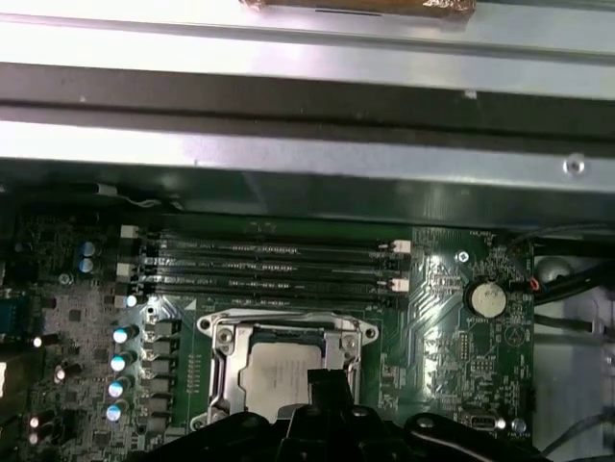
[request] How far does the camera sit from pixel column 23, row 67 (centimeters)?
[reply] approx. 7.3 cm
[request] Pixel column 330, row 121 further away than pixel column 111, row 353? Write 1 for yes and 0 for no.
[reply] 0
[request] Of pixel column 480, row 38 and the coin battery at column 486, row 299, which one is farther from the camera?
[reply] pixel column 480, row 38
